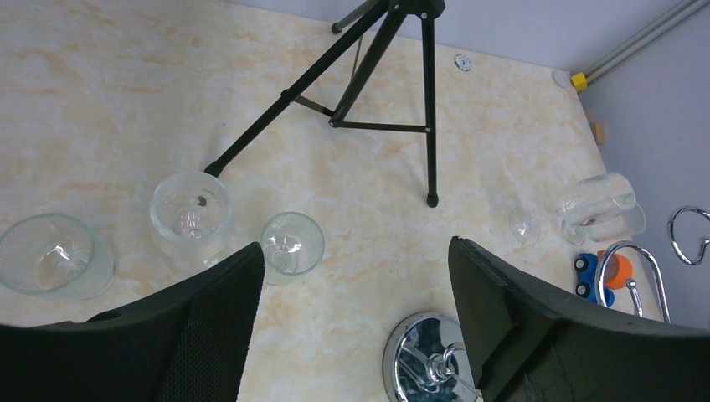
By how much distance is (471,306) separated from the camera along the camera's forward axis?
12.0 cm

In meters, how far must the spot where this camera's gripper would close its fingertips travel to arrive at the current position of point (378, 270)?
0.38

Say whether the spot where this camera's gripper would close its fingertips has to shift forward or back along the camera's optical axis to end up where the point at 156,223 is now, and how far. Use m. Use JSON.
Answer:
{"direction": "forward", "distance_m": 0.125}

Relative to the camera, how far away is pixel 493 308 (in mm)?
102

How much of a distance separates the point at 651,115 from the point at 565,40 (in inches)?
9.99

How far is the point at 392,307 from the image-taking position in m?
0.51

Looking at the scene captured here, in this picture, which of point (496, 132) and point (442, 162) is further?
point (496, 132)

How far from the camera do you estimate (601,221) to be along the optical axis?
0.54m

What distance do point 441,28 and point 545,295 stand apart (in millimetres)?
725

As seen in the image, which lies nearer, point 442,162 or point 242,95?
point 242,95

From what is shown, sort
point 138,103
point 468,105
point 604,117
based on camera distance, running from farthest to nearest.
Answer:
1. point 604,117
2. point 468,105
3. point 138,103

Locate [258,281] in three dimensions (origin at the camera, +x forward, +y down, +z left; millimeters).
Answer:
(138, 31, 39)

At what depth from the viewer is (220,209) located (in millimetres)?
307

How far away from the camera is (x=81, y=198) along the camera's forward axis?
413mm

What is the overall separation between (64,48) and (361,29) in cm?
40.1

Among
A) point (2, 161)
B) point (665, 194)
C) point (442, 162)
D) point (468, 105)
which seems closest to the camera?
point (2, 161)

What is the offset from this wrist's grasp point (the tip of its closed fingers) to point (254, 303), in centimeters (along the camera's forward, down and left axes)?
(-1.8, 1.8, 3.9)

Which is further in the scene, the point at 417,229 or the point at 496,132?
the point at 496,132

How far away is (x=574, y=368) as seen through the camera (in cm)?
6.5

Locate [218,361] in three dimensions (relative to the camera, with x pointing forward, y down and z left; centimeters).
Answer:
(9.7, 4.3, 3.9)

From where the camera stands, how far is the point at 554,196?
28.04 inches

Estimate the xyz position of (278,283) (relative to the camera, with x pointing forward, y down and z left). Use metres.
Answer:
(0.455, 0.104, 0.104)

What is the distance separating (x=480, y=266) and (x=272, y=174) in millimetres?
433

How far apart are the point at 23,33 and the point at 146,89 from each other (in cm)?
15.2

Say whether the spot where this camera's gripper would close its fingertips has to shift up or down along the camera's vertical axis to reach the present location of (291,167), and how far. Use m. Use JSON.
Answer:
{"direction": "up", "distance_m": 0.068}

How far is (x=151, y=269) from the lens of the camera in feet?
1.36

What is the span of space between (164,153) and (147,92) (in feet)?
0.31
